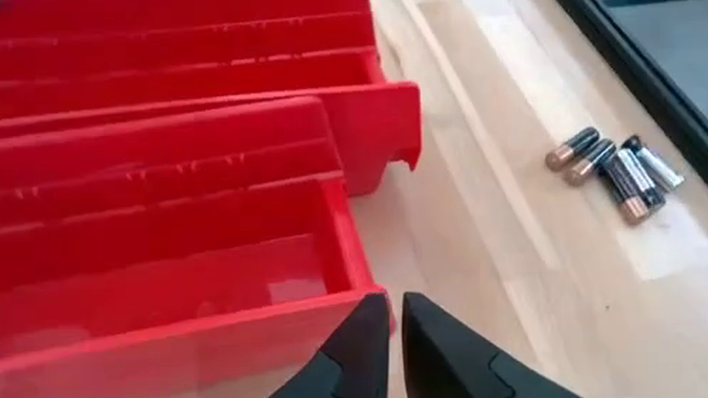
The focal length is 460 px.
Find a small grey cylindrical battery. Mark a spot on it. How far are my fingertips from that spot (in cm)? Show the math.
Where the fingertips would meet: pixel (395, 318), depth ≈ 10.9 cm
Small grey cylindrical battery: pixel (669, 179), depth ≈ 33.2 cm
Ahead = object depth − fingertip depth = 33.2 − 10.9 = 22.3 cm
Right of the fingertips ≈ 21.9 cm
Down from the fingertips ≈ -6.2 cm
Distance = √(ahead² + right² + down²) = √(22.3² + 21.9² + (-6.2)²) = 31.9 cm
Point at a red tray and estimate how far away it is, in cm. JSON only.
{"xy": [133, 265], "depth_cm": 26.8}
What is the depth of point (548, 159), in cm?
34.0
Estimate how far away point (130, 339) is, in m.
0.149
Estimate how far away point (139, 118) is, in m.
0.201
